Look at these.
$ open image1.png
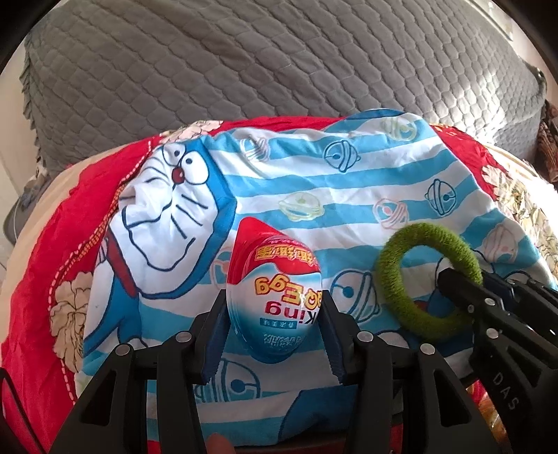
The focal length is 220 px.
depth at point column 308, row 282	9 cm
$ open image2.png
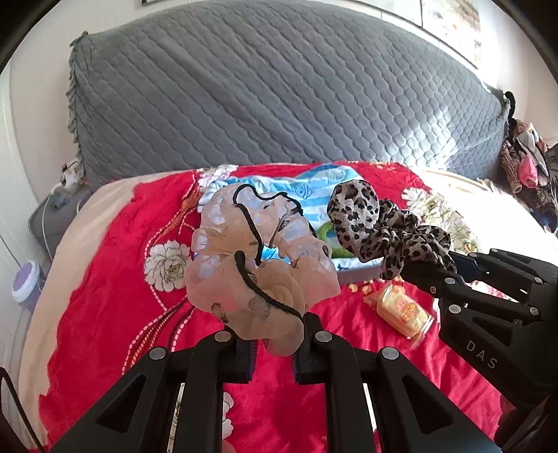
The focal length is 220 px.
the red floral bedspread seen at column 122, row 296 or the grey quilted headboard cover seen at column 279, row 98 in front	the red floral bedspread
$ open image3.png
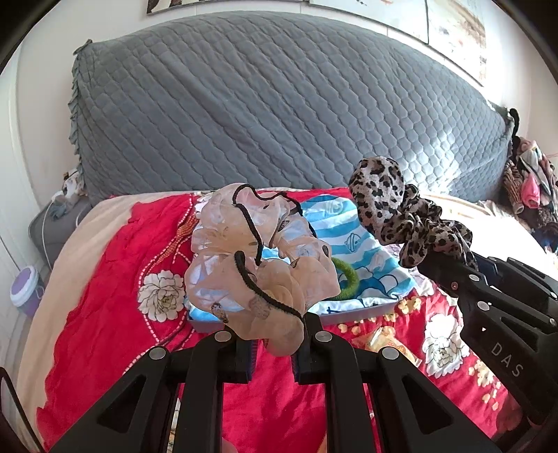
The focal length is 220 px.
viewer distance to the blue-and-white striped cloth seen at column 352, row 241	40 cm
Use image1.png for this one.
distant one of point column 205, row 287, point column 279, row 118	point column 279, row 118
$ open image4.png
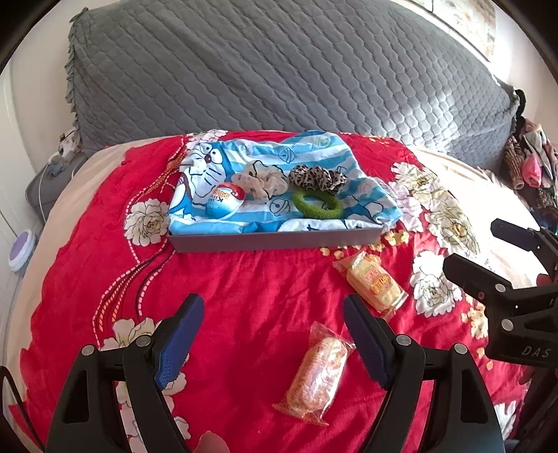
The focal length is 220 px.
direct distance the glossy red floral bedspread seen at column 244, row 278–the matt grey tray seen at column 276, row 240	6 cm
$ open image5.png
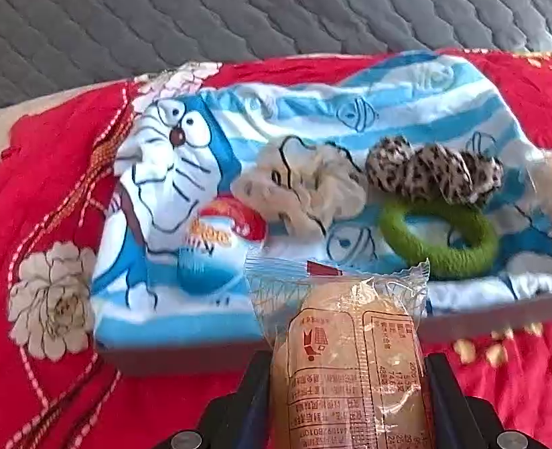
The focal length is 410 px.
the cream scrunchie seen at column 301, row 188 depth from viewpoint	25 cm
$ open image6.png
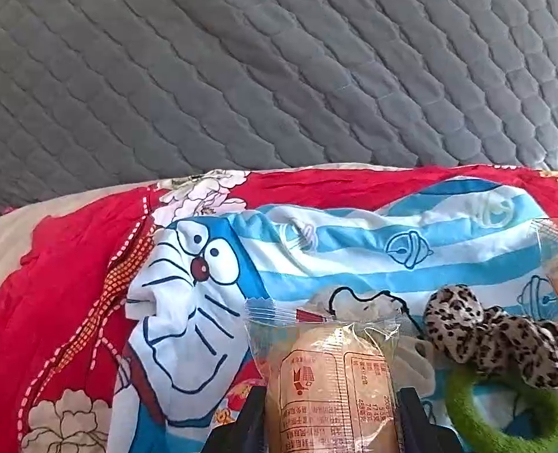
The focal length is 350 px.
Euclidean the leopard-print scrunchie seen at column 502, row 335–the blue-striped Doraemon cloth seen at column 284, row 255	16 cm
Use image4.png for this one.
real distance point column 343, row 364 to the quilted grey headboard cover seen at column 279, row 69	66 cm
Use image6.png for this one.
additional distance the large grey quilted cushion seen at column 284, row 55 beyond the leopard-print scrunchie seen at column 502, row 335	27 cm
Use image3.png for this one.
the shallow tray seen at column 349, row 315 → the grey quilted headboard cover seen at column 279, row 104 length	54 cm
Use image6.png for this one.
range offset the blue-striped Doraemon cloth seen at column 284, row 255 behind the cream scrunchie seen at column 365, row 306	7 cm
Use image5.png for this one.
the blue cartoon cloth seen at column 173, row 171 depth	32 cm
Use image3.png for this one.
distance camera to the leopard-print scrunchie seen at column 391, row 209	12 cm
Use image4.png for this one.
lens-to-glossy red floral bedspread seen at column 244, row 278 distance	26 cm
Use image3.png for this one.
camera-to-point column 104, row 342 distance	22 cm
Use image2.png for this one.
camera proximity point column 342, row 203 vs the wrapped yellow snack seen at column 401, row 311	point column 342, row 203
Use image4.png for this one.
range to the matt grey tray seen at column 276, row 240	28 cm
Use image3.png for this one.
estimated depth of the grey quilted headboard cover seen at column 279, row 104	51 cm
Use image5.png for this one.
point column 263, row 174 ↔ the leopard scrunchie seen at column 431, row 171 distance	10 cm
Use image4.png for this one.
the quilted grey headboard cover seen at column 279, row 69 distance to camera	47 cm
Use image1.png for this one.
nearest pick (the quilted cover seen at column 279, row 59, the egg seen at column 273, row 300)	the egg
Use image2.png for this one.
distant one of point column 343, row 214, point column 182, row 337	point column 182, row 337
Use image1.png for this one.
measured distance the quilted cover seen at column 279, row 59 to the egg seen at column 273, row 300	41 cm
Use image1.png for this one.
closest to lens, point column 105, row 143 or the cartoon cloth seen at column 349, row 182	the cartoon cloth seen at column 349, row 182
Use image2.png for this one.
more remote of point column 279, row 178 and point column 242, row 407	point column 279, row 178
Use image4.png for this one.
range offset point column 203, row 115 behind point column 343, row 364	35 cm
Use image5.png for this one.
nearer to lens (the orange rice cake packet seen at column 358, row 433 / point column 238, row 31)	the orange rice cake packet seen at column 358, row 433
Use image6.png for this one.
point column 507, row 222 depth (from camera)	23 cm
